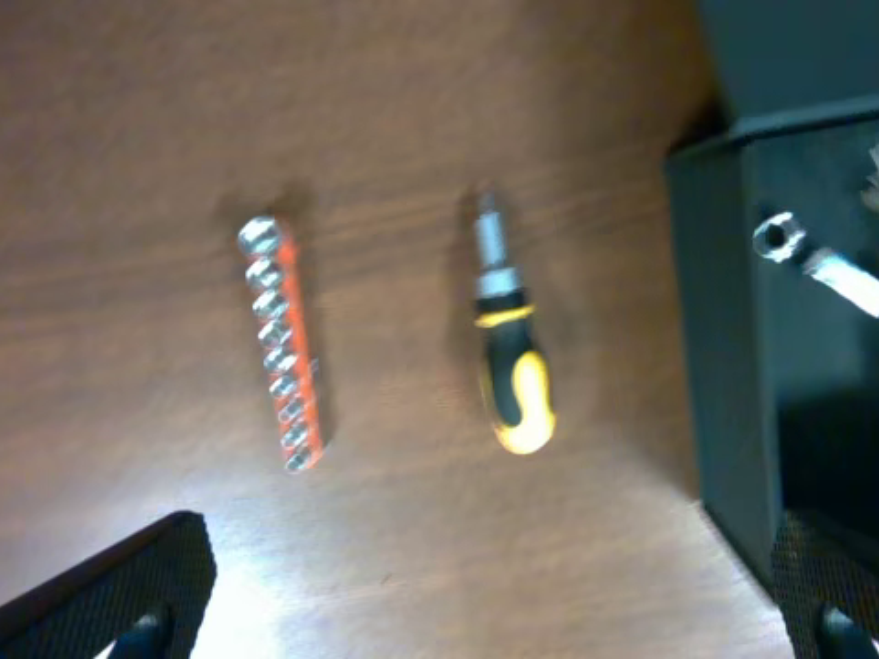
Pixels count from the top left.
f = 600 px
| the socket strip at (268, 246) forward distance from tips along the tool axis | 18.0 cm |
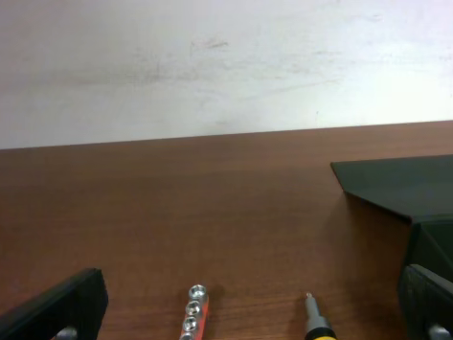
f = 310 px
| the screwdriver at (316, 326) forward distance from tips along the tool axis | 9.3 cm |
